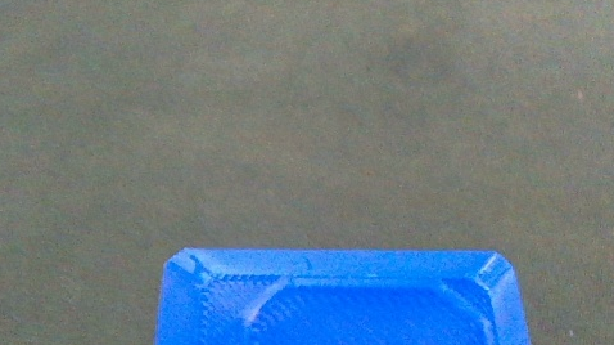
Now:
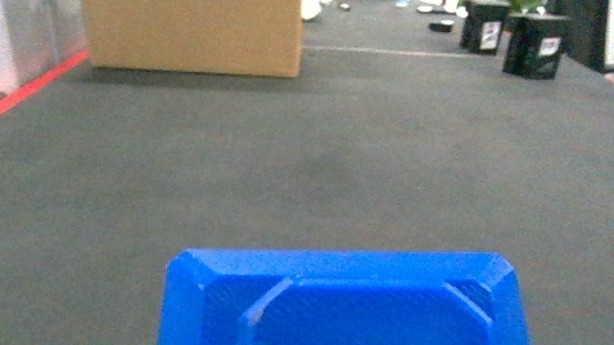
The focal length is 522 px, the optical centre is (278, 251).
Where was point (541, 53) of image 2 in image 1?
out of view
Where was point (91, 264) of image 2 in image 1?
[18, 239]
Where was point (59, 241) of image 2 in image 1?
out of view
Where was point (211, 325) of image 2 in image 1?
moved
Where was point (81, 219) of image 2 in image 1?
[29, 150]
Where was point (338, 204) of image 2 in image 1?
[433, 126]
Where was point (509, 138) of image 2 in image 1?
out of view
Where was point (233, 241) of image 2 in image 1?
[249, 199]
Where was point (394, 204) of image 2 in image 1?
[531, 127]
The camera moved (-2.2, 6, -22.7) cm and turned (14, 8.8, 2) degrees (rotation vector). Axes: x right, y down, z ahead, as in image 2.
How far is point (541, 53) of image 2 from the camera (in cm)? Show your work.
In image 1: out of view, so can't triangulate
Depth by eye: about 121.1 cm
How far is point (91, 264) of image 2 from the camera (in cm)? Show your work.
In image 1: (18, 239)
Lens distortion: small
Without the rotation = (18, 239) rotated by (-14, -8.8, -2) degrees = (-99, 386)
Disparity in x = -99 - 91 = -190 px
Pixels from centre = -99 - 278 = -377 px
Depth = (focal length * move right - pixels from centre * move ahead) / disparity = (522 * (-2.2) - (-377) * (-22.7)) / (-190) = (-1148.4 - 8557.9) / (-190) = -9706.3 / (-190) = 51.1 cm
